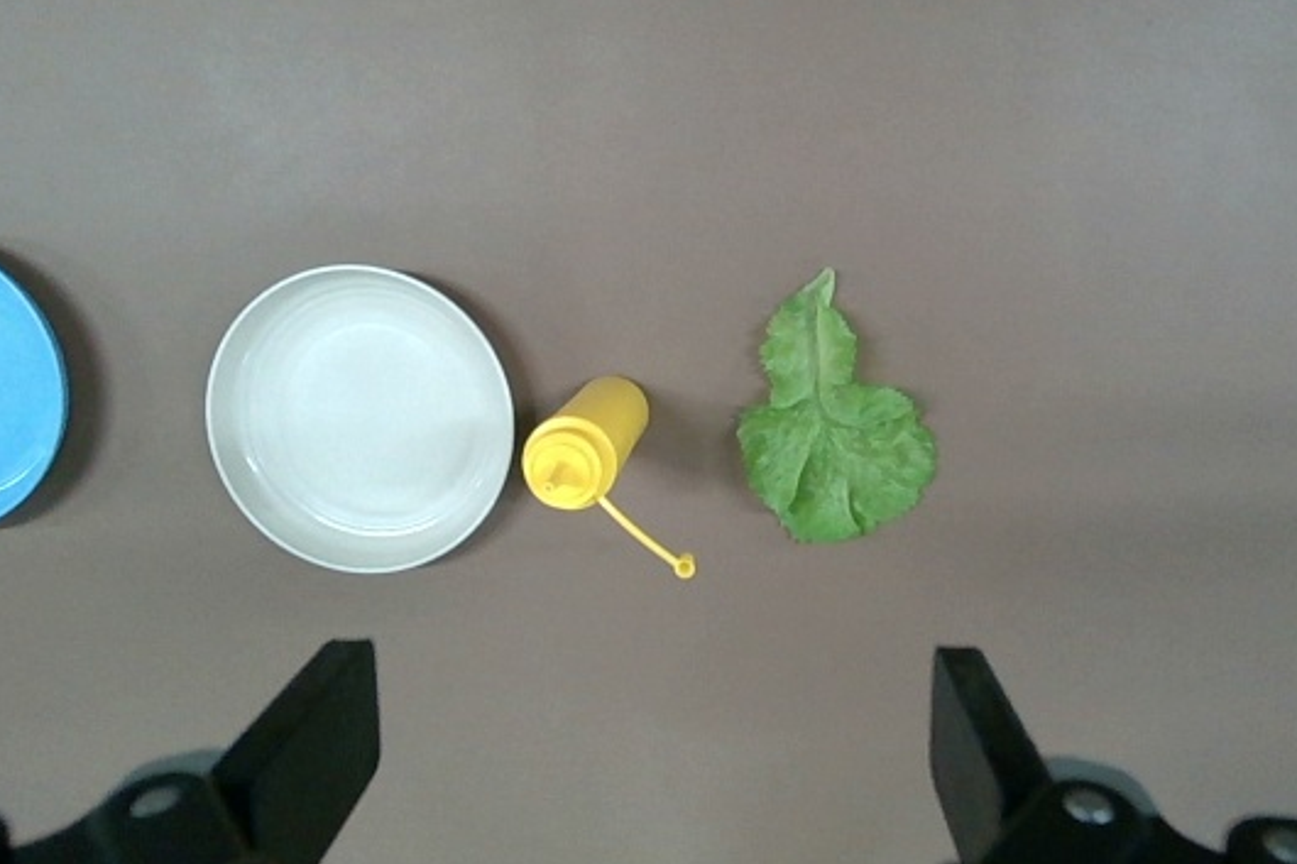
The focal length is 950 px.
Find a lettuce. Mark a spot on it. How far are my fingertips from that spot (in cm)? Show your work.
Where the fingertips would meet: pixel (663, 669), depth: about 16.4 cm
Lettuce: pixel (835, 432), depth: about 58.7 cm
Forward = object depth - fingertip depth = 58.7 - 16.4 = 42.3 cm
Right of the fingertips: about 7.9 cm
Down from the fingertips: about 0.7 cm
Total distance = sqrt(forward^2 + right^2 + down^2) = sqrt(42.3^2 + 7.9^2 + 0.7^2) = 43.0 cm
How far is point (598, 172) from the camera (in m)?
0.59
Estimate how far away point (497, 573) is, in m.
0.63
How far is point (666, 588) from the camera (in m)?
0.62
